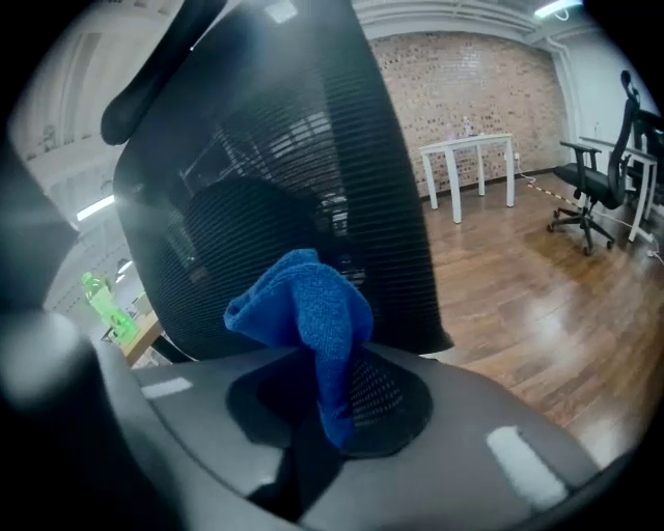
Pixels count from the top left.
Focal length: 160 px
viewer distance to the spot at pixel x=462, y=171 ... 1.57 m
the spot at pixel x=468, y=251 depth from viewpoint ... 0.96 m
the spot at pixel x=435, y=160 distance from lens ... 1.59 m
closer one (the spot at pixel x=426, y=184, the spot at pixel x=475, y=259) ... The spot at pixel x=475, y=259
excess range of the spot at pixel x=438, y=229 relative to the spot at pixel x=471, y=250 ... 0.36 m
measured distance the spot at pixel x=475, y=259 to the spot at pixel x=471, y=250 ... 0.11 m
